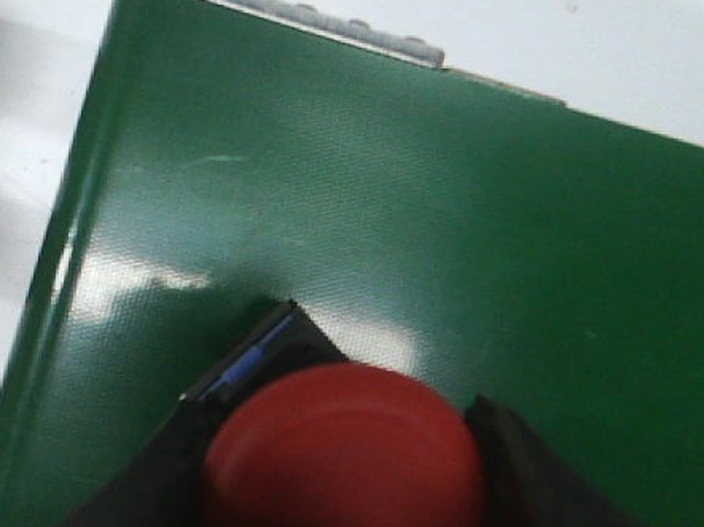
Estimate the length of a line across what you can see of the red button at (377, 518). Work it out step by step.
Actual size ≈ 3.8 cm
Edge pixels: (202, 511), (479, 523)
Apparent size = √((479 − 202)² + (523 − 511)²) = 277 px
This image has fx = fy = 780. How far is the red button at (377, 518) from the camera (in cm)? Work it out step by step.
Depth = focal length × actual size / apparent size = 780 × 3.8 / 277 = 10.7 cm
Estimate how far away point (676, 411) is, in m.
0.191
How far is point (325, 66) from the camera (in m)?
0.183
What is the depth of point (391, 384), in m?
0.111
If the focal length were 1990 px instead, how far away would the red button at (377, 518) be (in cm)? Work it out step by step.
Depth = focal length × actual size / apparent size = 1990 × 3.8 / 277 = 27.3 cm
